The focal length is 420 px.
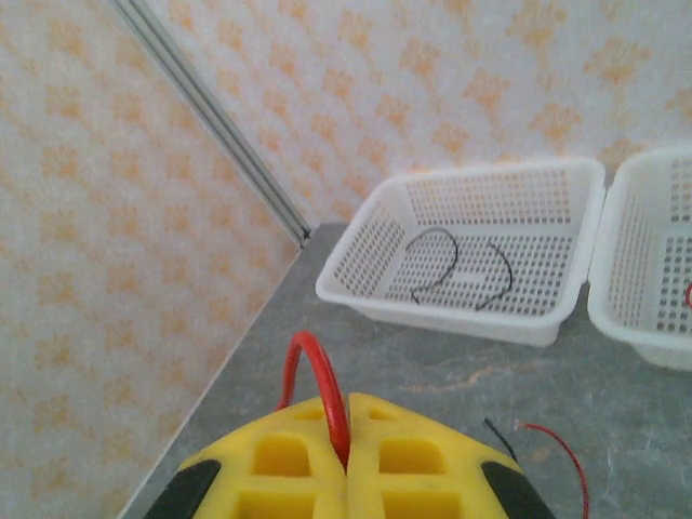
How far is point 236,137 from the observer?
828mm

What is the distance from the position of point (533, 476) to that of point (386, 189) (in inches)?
18.21

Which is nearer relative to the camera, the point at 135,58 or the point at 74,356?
the point at 74,356

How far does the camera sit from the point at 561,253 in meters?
0.57

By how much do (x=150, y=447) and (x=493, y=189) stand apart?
726mm

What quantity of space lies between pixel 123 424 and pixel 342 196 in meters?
0.56

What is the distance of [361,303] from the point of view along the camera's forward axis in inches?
21.57

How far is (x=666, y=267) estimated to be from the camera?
1.599 feet

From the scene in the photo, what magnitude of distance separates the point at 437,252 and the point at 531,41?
32.7 centimetres

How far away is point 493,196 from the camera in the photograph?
0.63 meters

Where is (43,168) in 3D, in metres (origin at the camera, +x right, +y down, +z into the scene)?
(-0.447, -0.128, 0.610)

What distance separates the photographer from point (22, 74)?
58.8 centimetres

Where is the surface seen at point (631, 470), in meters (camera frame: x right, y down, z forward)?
(0.257, 0.196, 0.382)

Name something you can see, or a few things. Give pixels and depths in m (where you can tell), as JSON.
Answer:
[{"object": "red wire", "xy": [328, 387]}, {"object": "white basket", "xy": [357, 283], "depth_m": 0.663}]

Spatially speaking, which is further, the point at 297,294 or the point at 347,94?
the point at 297,294

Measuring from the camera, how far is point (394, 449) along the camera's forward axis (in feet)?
0.23

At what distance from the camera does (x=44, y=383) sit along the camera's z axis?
2.035 ft

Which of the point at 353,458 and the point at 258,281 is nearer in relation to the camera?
the point at 353,458
